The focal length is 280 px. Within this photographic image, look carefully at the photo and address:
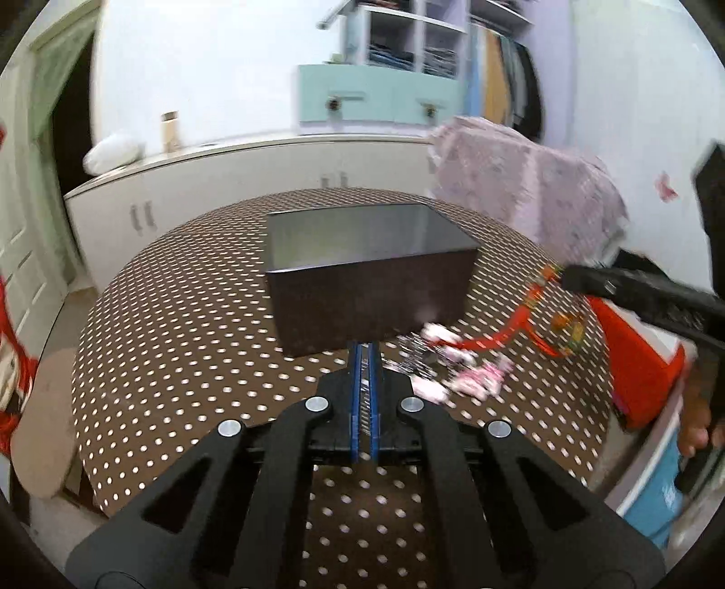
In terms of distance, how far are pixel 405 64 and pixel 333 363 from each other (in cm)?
119.1

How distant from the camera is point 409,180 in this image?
1068 mm

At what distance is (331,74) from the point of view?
83.0 centimetres

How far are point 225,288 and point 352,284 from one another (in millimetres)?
145

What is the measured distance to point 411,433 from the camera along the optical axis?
7.0 cm

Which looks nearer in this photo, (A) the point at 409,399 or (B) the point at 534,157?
(A) the point at 409,399

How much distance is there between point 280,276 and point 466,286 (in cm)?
12.6

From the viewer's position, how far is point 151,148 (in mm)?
995

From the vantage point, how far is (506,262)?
29.5 centimetres

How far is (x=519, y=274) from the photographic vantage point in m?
0.273

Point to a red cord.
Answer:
(521, 317)

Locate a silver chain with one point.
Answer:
(415, 356)

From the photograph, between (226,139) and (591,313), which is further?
(226,139)

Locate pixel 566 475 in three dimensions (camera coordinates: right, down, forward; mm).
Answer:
(48, 47, 41)

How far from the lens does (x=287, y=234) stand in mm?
195

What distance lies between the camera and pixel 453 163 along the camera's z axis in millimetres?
1008

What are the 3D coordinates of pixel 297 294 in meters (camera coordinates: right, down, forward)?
(-0.036, 0.008, 0.150)

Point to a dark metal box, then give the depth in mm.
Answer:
[372,295], 167 mm

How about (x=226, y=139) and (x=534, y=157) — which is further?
(x=226, y=139)

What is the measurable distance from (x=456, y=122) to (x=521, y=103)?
441 mm
